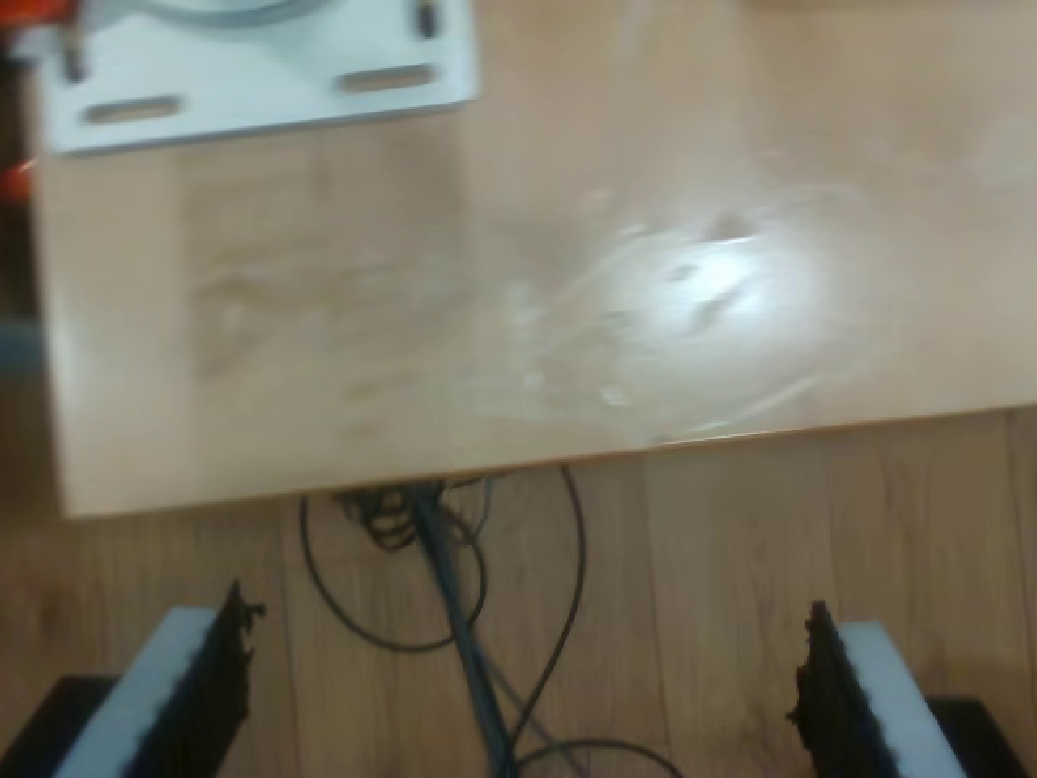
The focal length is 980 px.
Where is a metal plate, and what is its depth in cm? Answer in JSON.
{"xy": [167, 80], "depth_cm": 29.1}
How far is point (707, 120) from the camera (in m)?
0.304
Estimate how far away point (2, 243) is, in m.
0.419
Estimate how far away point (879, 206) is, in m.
0.304
